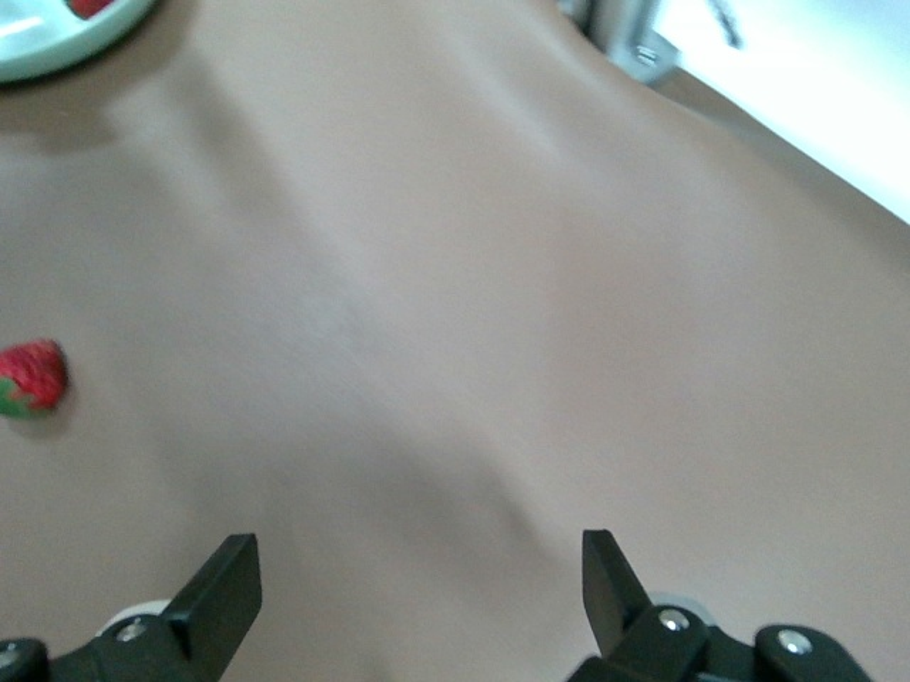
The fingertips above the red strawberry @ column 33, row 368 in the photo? no
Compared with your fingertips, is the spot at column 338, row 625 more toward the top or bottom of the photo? bottom
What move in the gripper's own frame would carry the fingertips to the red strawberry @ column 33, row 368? 6.9 inches left, 1.6 inches up, 3.2 inches forward
